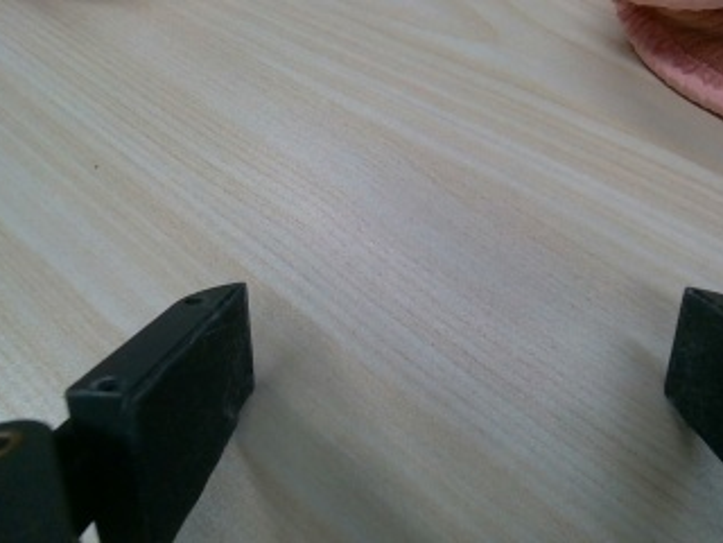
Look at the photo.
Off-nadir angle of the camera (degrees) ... 29
